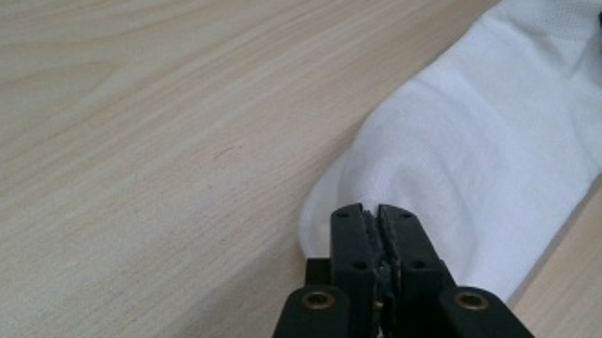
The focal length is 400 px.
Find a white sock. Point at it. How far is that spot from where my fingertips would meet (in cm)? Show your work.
Where the fingertips would meet: at (372, 242), depth ≈ 11.2 cm
White sock: at (485, 145), depth ≈ 15.2 cm
Forward = object depth - fingertip depth = 15.2 - 11.2 = 4.0 cm
Right of the fingertips ≈ 4.7 cm
Down from the fingertips ≈ -3.5 cm
Distance = sqrt(forward^2 + right^2 + down^2) = sqrt(4.0^2 + 4.7^2 + (-3.5)^2) = 7.1 cm
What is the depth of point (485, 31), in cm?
16.9
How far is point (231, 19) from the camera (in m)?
0.182
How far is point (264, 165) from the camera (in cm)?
15.1
